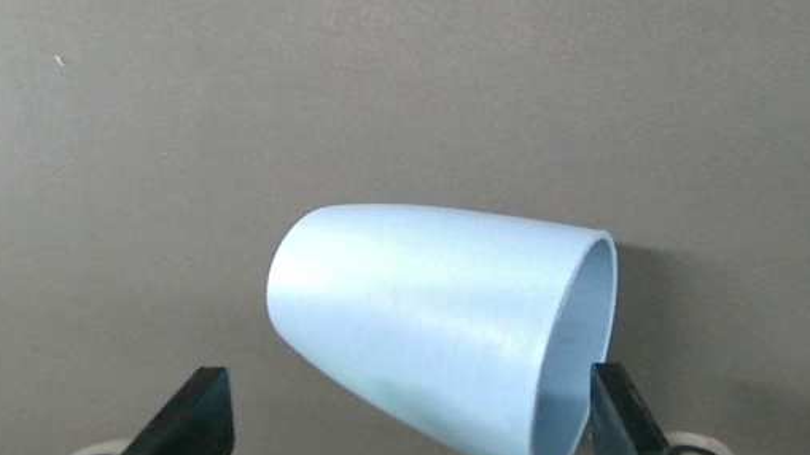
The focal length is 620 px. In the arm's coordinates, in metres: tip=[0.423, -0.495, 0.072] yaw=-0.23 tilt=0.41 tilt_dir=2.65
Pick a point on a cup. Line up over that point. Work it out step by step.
Cup: at (433, 349)
Where the gripper would land: (423, 397)
Gap right in the image ≈ 0.004 m
Gap up in the image ≈ 0.014 m
Image right, in the arm's axes = (cos(yaw), sin(yaw)) = (cos(-0.23), sin(-0.23)) = (0.974, -0.228)
Image up, in the arm's axes = (-sin(yaw), cos(yaw)) = (0.228, 0.974)
Move = gap right * image right + gap up * image up = 0.004 * (0.974, -0.228) + 0.014 * (0.228, 0.974) = (0.007, 0.013) m
Goal = tip + move = (0.423, -0.495) + (0.007, 0.013) = (0.430, -0.482) m
Length of the move = sqrt(0.007^2 + 0.013^2) = 0.015 m
Lined up already (within 0.02 m)? 0.015 < 0.02, so yes
